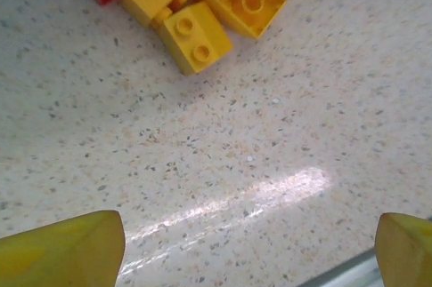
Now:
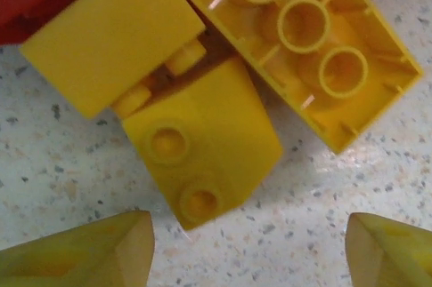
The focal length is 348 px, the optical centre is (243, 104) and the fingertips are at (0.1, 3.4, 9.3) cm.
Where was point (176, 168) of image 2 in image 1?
[190, 36]
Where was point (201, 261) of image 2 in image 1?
[199, 124]
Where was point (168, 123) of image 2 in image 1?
[184, 17]
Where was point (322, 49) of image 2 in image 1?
out of view
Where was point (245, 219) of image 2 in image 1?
[219, 97]
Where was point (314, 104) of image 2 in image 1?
[243, 19]
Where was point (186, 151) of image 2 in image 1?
[193, 29]
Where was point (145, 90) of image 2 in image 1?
[169, 10]
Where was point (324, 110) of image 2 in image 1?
[248, 21]
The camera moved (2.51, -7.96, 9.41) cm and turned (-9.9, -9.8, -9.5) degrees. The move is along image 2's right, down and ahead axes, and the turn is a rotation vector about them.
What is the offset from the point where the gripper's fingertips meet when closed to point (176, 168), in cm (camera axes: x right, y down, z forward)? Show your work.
In image 1: (190, 36)
Lens distortion: small
With the camera's turn undone = (190, 36) rotated by (9.9, 9.8, 9.5) degrees = (266, -32)
Disparity in y = -32 - 168 = -200 px
Pixels from centre = -32 - 104 = -136 px
Depth = (focal length · move down - pixels from centre · move ahead) / disparity = (348 · (-7.96) - (-136) · 9.41) / (-200) = (-2770.08 - (-1279.76)) / (-200) = -1490.32 / (-200) = 7.5 cm
Right of the camera = (x - centre x) · depth / focal length = (176 - 243) · 7.5 / 348 = -1.4 cm
Down from the camera = (y - centre y) · depth / focal length = (168 - 104) · 7.5 / 348 = 1.4 cm
Offset = (right, down, depth) - fingertips = (-1.4, 1.4, 7.5) - (0.1, 3.4, 9.3) = (-1.5, -2.0, -1.8) cm
If I closed now, would that point be between the fingertips? no
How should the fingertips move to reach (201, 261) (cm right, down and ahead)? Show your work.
In image 1: (199, 124)
Lens distortion: small
With the camera's turn undone = (199, 124) rotated by (9.9, 9.8, 9.5) degrees = (261, 61)
Disparity in y = 61 - 261 = -200 px
Pixels from centre = 61 - 104 = -43 px
Depth = (focal length · move down - pixels from centre · move ahead) / disparity = (348 · (-7.96) - (-43) · 9.41) / (-200) = (-2770.08 - (-404.63)) / (-200) = -2365.45 / (-200) = 11.8 cm
Right of the camera = (x - centre x) · depth / focal length = (201 - 243) · 11.8 / 348 = -1.4 cm
Down from the camera = (y - centre y) · depth / focal length = (261 - 104) · 11.8 / 348 = 5.3 cm
Offset = (right, down, depth) - fingertips = (-1.4, 5.3, 11.8) - (0.1, 3.4, 9.3) = (-1.5, 1.9, 2.5) cm
If I closed now, would that point be between the fingertips? no
